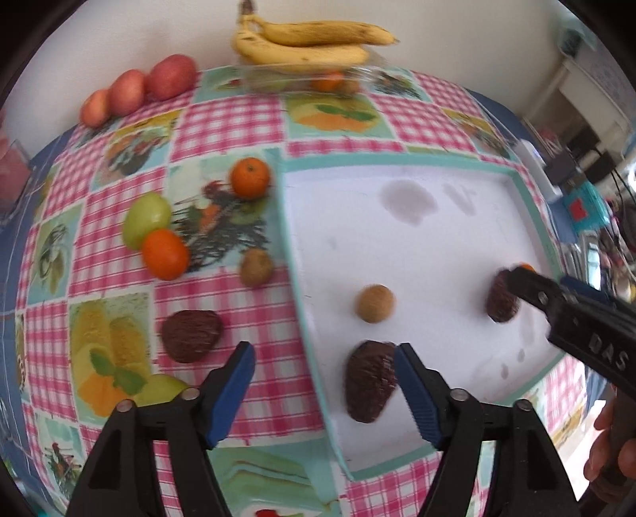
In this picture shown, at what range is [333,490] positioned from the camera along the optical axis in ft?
0.438

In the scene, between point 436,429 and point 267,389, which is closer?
point 436,429

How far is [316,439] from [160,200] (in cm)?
21.4

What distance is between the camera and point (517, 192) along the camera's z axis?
0.742 feet

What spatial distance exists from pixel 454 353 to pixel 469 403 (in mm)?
124

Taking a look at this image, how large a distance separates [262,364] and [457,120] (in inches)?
16.46

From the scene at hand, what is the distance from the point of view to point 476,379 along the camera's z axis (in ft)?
0.554

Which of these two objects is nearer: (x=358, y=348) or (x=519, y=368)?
(x=358, y=348)

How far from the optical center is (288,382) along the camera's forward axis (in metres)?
0.158

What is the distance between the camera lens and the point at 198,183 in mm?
193

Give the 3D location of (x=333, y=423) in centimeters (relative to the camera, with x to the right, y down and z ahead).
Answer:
(0.8, 10.0, 15.0)

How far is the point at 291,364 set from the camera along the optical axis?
6.38 inches

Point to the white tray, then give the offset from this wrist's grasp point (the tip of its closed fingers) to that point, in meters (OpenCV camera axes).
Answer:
[398,239], offset (0.064, -0.069, 0.065)

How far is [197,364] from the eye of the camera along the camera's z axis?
0.153 metres

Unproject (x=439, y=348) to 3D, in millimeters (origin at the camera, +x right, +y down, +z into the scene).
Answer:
(94, 54, 173)

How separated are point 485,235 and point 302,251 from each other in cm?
19.1

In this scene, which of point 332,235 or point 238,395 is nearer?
point 238,395

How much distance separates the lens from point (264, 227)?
0.622 ft
